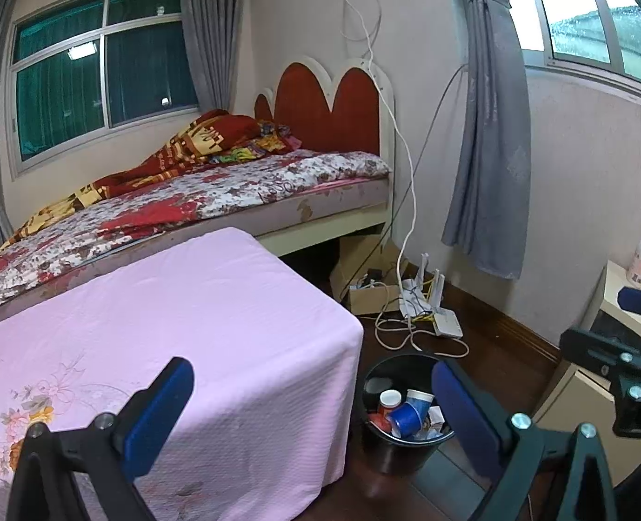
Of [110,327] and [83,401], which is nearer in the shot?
[83,401]

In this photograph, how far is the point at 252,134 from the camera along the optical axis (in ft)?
4.986

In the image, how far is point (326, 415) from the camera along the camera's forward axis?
0.390 metres

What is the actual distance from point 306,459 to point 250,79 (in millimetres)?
2482

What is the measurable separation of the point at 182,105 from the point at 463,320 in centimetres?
237.0

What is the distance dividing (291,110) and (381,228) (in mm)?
960

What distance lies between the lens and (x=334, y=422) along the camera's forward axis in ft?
1.298

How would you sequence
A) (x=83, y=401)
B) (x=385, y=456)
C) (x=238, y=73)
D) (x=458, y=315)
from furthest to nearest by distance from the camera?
(x=238, y=73), (x=458, y=315), (x=385, y=456), (x=83, y=401)

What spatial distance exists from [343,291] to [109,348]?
0.892 m

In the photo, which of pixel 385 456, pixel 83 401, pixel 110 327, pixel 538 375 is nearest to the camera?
pixel 83 401

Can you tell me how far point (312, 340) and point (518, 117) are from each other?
2.512ft

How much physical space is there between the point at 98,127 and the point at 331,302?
2.248 metres

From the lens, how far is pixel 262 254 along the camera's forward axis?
24.33 inches

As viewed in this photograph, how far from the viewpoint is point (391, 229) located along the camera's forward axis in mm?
1317

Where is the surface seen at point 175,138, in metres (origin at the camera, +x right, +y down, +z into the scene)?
(-1.013, -0.879, 1.695)

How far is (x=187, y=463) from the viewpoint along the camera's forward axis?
0.279 metres

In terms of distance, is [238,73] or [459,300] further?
[238,73]

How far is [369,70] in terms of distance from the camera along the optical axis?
103.4cm

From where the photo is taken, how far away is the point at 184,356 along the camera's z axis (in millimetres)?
356

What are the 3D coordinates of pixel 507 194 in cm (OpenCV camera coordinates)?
(51.4, -19.0, 64.7)

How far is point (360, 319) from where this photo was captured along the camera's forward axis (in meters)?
1.083

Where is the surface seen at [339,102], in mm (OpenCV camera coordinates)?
(98, -785, 1252)

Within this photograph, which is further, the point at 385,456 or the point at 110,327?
the point at 385,456
